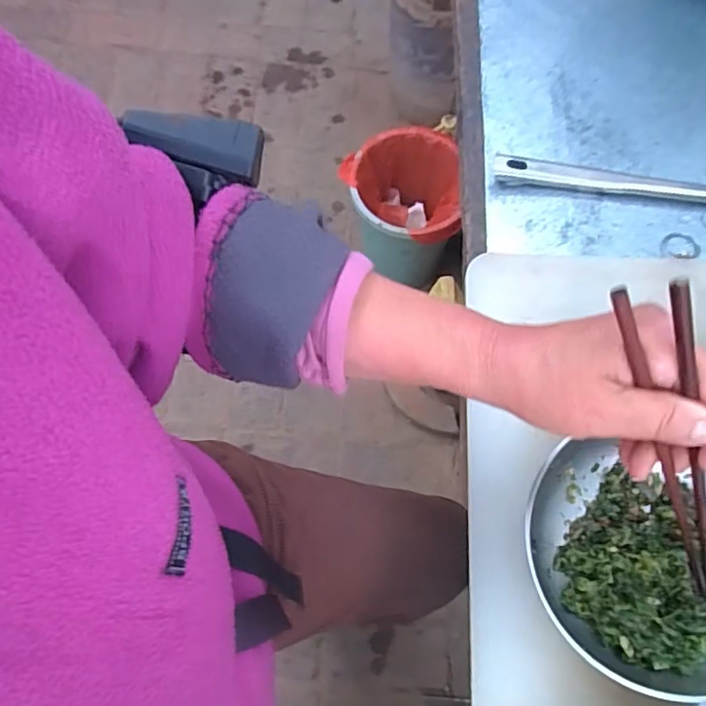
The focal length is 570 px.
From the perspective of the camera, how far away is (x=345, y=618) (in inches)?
21.03

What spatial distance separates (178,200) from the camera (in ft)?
0.990

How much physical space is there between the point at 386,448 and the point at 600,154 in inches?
28.05

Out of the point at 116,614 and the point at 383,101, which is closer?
the point at 116,614

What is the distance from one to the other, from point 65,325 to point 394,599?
0.478 meters

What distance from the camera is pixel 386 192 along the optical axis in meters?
1.229

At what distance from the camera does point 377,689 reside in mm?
951

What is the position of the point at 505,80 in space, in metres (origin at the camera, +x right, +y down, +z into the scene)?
(0.157, -0.268, 0.631)

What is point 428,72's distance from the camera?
135.1cm

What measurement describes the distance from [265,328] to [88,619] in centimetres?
15.5

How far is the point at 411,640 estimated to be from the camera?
3.230ft

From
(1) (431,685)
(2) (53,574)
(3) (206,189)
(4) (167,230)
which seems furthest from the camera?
(1) (431,685)

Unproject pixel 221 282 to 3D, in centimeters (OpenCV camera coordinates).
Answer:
(-6.7, -3.3, 30.8)

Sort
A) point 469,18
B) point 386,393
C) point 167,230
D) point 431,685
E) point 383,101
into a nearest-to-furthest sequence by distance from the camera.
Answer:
1. point 167,230
2. point 469,18
3. point 431,685
4. point 386,393
5. point 383,101

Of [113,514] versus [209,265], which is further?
[209,265]

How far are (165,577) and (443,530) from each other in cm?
42.0

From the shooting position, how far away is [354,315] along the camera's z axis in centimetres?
30.4

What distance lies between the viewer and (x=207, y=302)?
0.312 metres

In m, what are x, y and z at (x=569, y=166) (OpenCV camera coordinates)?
(0.206, -0.169, 0.569)

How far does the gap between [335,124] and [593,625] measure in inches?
53.48

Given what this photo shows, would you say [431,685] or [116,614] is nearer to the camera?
[116,614]

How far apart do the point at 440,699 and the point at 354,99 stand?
4.468 ft

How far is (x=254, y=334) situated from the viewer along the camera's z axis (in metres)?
0.299
